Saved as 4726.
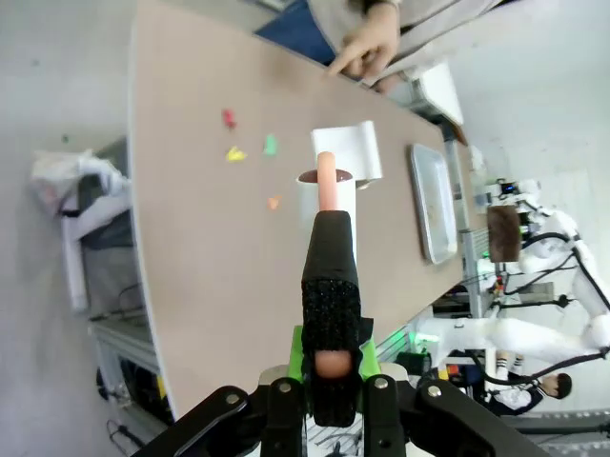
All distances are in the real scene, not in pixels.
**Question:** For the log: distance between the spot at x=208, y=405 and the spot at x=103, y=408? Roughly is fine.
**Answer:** 120cm

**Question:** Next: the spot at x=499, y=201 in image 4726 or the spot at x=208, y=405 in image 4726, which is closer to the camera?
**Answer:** The spot at x=208, y=405 in image 4726

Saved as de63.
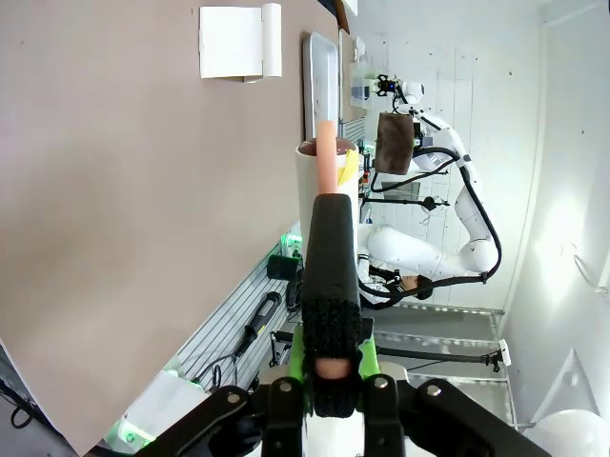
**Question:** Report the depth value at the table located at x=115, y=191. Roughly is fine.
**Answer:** 30cm

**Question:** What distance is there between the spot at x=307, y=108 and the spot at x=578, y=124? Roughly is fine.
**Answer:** 276cm

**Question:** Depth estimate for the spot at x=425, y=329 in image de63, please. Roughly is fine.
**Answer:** 394cm

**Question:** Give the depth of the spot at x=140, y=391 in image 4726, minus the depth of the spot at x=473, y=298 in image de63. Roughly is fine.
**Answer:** -313cm

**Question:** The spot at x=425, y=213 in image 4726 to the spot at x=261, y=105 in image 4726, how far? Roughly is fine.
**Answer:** 58cm

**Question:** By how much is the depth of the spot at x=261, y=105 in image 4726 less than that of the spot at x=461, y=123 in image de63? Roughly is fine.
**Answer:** 283cm

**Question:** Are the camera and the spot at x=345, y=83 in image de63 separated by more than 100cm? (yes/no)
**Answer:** Yes

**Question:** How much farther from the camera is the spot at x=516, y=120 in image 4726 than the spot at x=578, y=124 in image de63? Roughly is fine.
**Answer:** 101cm

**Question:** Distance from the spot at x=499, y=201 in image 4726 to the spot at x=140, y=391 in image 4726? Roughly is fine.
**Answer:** 236cm

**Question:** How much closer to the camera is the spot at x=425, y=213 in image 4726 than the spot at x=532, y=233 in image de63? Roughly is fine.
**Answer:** 236cm

